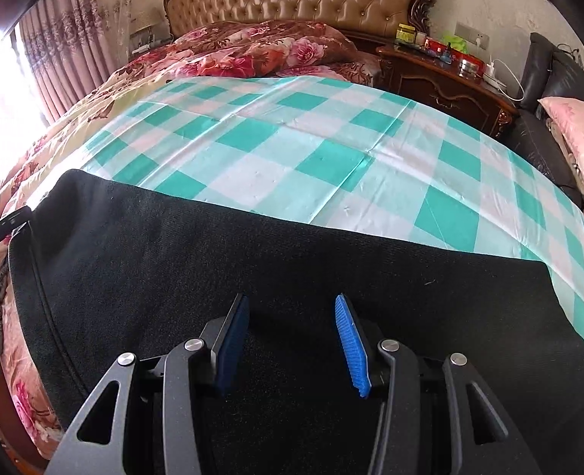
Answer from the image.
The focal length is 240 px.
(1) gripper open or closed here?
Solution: It's open, with a clear gap between the two fingers.
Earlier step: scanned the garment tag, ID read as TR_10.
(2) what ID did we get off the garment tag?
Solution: TR_10
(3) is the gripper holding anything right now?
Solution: No, there's nothing gripped between the fingers.
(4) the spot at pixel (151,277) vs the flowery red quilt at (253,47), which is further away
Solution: the flowery red quilt at (253,47)
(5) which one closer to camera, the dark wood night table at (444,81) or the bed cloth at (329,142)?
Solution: the bed cloth
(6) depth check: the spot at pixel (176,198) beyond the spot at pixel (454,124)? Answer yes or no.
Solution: no
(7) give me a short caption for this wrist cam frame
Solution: Robot gripper over dark fabric in a bedroom
